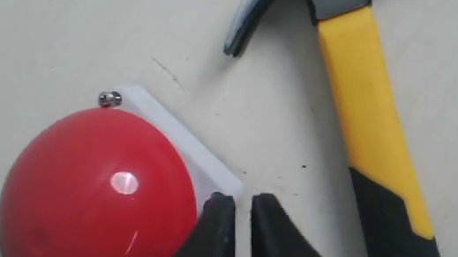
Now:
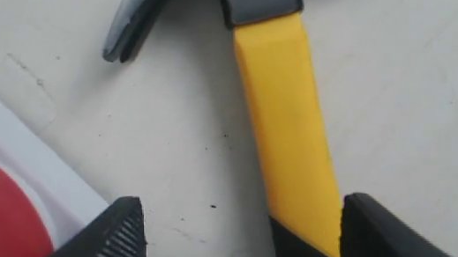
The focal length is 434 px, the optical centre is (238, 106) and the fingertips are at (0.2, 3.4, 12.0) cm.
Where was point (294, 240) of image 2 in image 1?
[370, 183]
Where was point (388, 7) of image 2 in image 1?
out of view
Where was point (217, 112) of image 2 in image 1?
[305, 91]
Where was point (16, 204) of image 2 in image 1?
[168, 157]
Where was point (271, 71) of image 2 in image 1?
[347, 52]
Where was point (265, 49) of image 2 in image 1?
[342, 36]
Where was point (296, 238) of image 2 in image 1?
[372, 181]
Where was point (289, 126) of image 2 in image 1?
[362, 93]
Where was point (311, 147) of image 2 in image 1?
[381, 109]
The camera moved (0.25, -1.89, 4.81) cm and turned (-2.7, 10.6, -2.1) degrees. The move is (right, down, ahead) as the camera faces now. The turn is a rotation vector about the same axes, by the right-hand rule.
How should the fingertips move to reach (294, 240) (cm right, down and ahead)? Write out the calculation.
In image 1: (370, 183)
Lens distortion: small
Corrected for the turn = (370, 183) rotated by (2.7, -10.6, 2.1) degrees = (283, 163)
Disparity in y = 163 - 240 = -77 px
Pixels from centre = 163 - 106 = 57 px
Depth = (focal length * move down - pixels from centre * move ahead) / disparity = (434 * (-1.89) - 57 * 4.81) / (-77) = (-820.26 - 274.17) / (-77) = -1094.43 / (-77) = 14.2 cm
Right of the camera = (x - centre x) * depth / focal length = (294 - 238) * 14.2 / 434 = 1.8 cm
Down from the camera = (y - centre y) * depth / focal length = (240 - 106) * 14.2 / 434 = 4.4 cm
Offset = (right, down, depth) - fingertips = (1.8, 4.4, 14.2) - (0.2, 3.4, 12.0) = (1.6, 1.0, 2.2) cm
Between the fingers? no
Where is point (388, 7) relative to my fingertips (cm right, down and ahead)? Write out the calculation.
In image 1: out of view, so can't triangulate
Depth by eye: about 15.6 cm
Right of the camera = (x - centre x) * depth / focal length = (388 - 238) * 15.6 / 434 = 5.4 cm
Down from the camera = (y - centre y) * depth / focal length = (7 - 106) * 15.6 / 434 = -3.6 cm
Offset = (right, down, depth) - fingertips = (5.4, -3.6, 15.6) - (0.2, 3.4, 12.0) = (5.2, -7.0, 3.6) cm
Between the fingers? no
